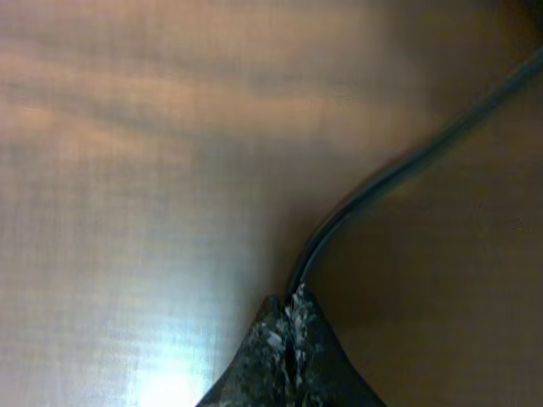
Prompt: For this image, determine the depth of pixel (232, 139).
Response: 4.1 in.

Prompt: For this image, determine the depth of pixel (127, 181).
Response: 4.2 in.

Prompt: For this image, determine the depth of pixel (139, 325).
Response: 4.1 in.

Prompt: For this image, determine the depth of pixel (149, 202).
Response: 4.2 in.

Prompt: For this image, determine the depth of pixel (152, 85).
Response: 4.3 in.

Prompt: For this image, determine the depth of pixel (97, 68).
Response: 4.4 in.

